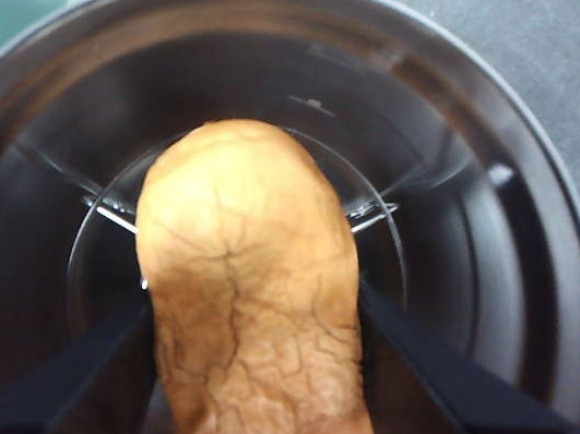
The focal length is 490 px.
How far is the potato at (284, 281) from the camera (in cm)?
11.0
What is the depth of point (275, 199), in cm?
10.7
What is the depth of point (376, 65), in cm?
11.8
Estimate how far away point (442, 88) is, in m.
0.114
